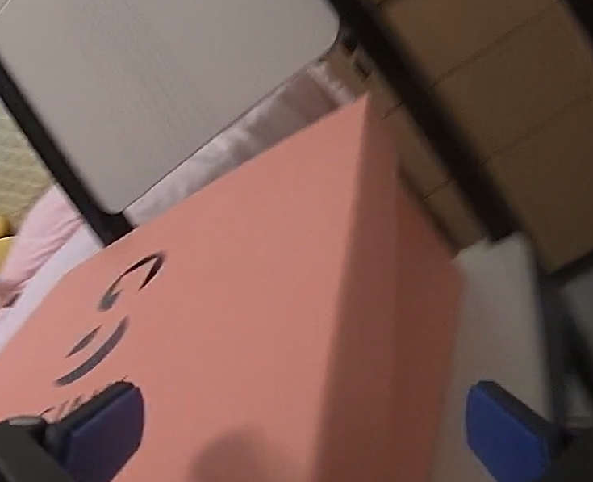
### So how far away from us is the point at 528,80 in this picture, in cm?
Estimated at 82.1 cm.

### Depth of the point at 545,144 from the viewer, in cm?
About 86.0 cm from the camera.

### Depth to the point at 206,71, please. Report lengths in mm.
Maybe 458 mm.

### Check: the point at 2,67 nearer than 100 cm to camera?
yes

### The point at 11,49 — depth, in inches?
I'd say 20.4 in.

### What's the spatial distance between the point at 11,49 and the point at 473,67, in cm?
Roughly 62.3 cm.

